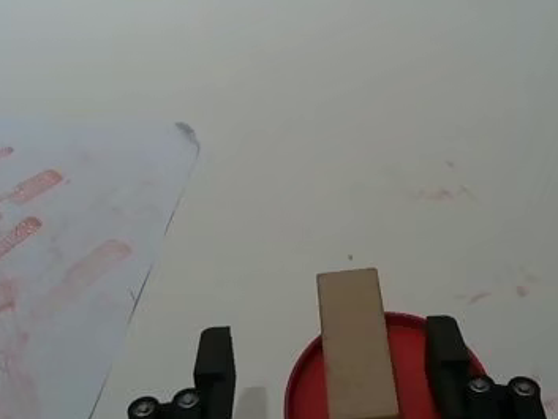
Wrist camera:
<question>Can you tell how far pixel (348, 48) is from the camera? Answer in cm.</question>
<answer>32.0</answer>
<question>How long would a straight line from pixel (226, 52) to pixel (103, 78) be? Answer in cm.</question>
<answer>6.5</answer>
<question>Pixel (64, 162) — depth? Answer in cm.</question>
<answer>29.0</answer>
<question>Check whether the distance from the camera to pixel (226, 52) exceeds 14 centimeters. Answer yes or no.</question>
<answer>yes</answer>
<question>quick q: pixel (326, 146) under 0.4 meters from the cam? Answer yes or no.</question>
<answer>yes</answer>
